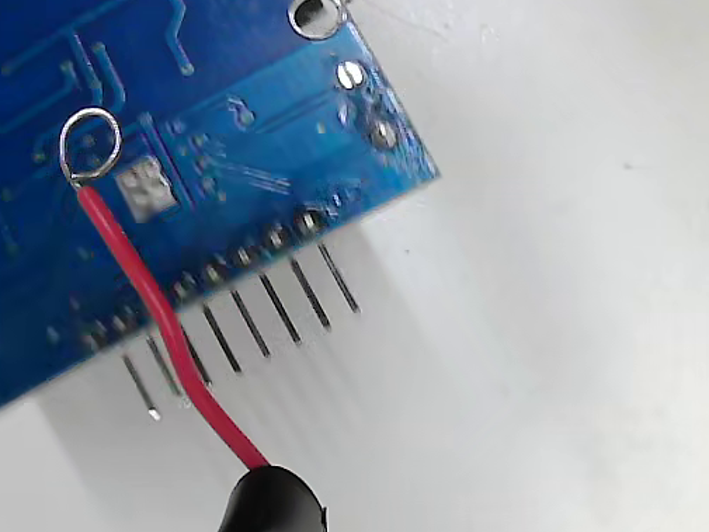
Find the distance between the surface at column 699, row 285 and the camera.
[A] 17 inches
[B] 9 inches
[B]
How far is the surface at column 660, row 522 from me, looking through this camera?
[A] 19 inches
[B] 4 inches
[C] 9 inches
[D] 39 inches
[C]
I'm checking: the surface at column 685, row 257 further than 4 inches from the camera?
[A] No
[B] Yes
[B]
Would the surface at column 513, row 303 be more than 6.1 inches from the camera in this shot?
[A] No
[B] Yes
[B]
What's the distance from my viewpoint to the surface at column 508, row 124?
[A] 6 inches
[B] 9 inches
[B]
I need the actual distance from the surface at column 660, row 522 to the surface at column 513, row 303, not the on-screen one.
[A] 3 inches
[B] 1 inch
[A]
